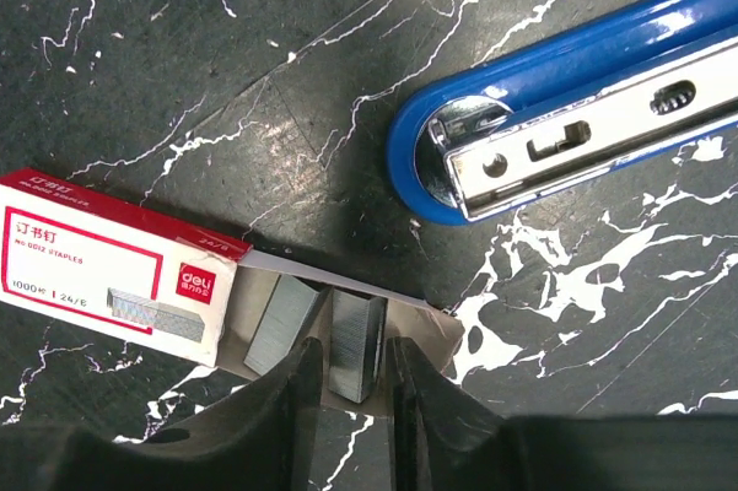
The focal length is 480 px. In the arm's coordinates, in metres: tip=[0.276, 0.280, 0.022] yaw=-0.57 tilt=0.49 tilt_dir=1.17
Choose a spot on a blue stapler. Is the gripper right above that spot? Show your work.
Blue stapler: pixel (672, 69)
Going straight down, the gripper lands at: (354, 346)
Offset right in the picture ≈ 0.066 m
Offset up in the picture ≈ 0.078 m
Picture right, in the arm's axes = (cos(yaw), sin(yaw)) = (cos(-0.57), sin(-0.57)) = (0.842, -0.540)
Picture up, in the arm's axes = (-sin(yaw), cos(yaw)) = (0.540, 0.842)
Move = offset right × picture right + offset up × picture up = 0.066 × (0.842, -0.540) + 0.078 × (0.540, 0.842) = (0.098, 0.030) m
Goal = tip + move = (0.276, 0.280) + (0.098, 0.030) = (0.374, 0.310) m
Length of the move = √(0.098² + 0.030²) = 0.102 m
Lined up (within 0.02 m)? 0.102 ≥ 0.02, so no
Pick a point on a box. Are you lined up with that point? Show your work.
Box: pixel (82, 257)
Going straight down, the gripper lands at: (354, 346)
Offset right in the picture ≈ -0.074 m
Offset up in the picture ≈ 0.030 m
Picture right, in the arm's axes = (cos(yaw), sin(yaw)) = (cos(-0.57), sin(-0.57)) = (0.842, -0.540)
Picture up, in the arm's axes = (-sin(yaw), cos(yaw)) = (0.540, 0.842)
Move = offset right × picture right + offset up × picture up = -0.074 × (0.842, -0.540) + 0.030 × (0.540, 0.842) = (-0.046, 0.065) m
Goal = tip + move = (0.276, 0.280) + (-0.046, 0.065) = (0.230, 0.345) m
Length of the move = √((-0.046)² + 0.065²) = 0.080 m
Lined up (within 0.02 m)? 0.080 ≥ 0.02, so no
